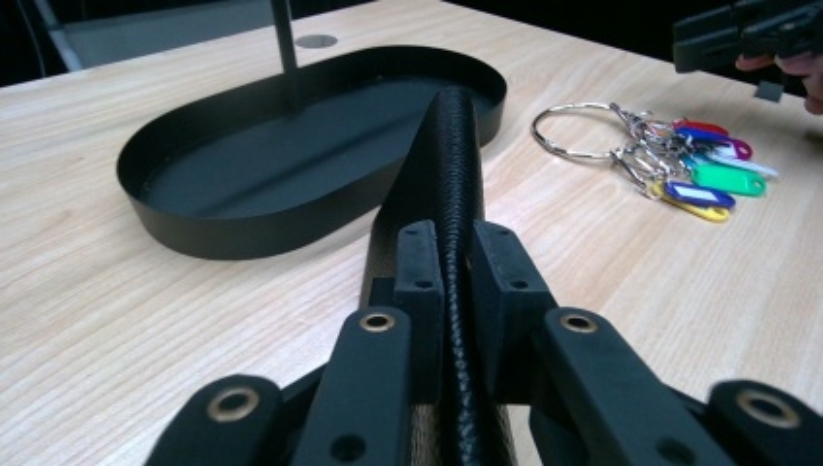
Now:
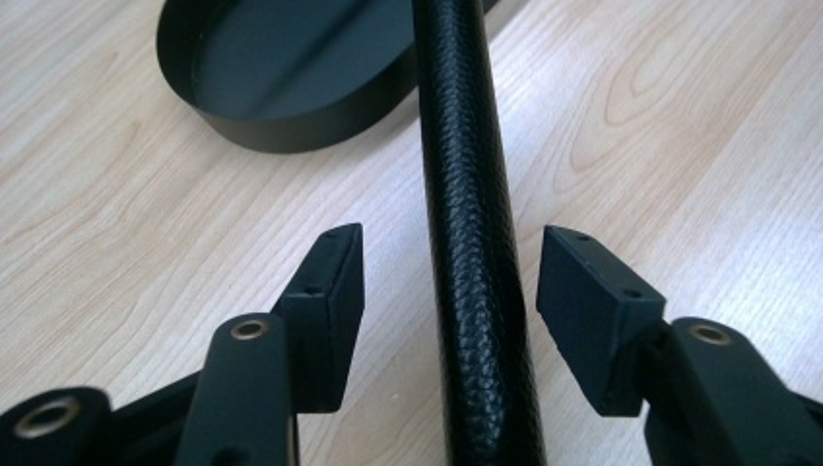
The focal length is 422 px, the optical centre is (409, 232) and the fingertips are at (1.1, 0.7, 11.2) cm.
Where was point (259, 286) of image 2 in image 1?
[122, 380]
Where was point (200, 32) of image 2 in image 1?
[168, 155]
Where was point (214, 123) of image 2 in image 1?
[149, 221]
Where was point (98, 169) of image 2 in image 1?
[2, 244]
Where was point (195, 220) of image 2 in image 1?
[83, 304]
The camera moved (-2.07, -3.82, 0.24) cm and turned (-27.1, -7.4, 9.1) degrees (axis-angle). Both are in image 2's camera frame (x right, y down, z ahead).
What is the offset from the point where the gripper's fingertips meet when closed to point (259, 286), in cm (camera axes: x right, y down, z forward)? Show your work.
Same point in image 1: (122, 380)
Lens distortion: small
With the camera's turn undone = (122, 380) rotated by (27.1, 7.4, -9.1) degrees = (219, 206)
Shift in y = 206 - 286 = -80 px
Pixels from centre = 206 - 232 = -26 px
Depth = (focal length * move down - pixels from centre * move ahead) / shift = (422 * (-3.82) - (-26) * 0.24) / (-80) = (-1612.04 - (-6.24)) / (-80) = -1605.8 / (-80) = 20.1 cm
Right of the camera = (x - centre x) * depth / focal length = (259 - 409) * 20.1 / 422 = -7.1 cm
Down from the camera = (y - centre y) * depth / focal length = (286 - 232) * 20.1 / 422 = 2.6 cm
Offset = (right, down, depth) - fingertips = (-7.1, 2.6, 20.1) - (1.1, 0.7, 11.2) = (-8.2, 1.9, 8.9) cm
If I closed now, would that point be between the fingertips? no
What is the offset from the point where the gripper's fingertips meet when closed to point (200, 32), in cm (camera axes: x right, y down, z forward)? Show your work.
Same point in image 1: (168, 155)
Lens distortion: small
With the camera's turn undone = (168, 155) rotated by (27.1, 7.4, -9.1) degrees = (170, -29)
Shift in y = -29 - 32 = -61 px
Pixels from centre = -29 - 232 = -261 px
Depth = (focal length * move down - pixels from centre * move ahead) / shift = (422 * (-3.82) - (-261) * 0.24) / (-61) = (-1612.04 - (-62.64)) / (-61) = -1549.4 / (-61) = 25.4 cm
Right of the camera ≈ -12.7 cm
Down from the camera ≈ -12.2 cm
Offset = (right, down, depth) - fingertips = (-12.7, -12.2, 25.4) - (1.1, 0.7, 11.2) = (-13.8, -12.9, 14.2) cm
If I closed now, would that point be between the fingertips? no
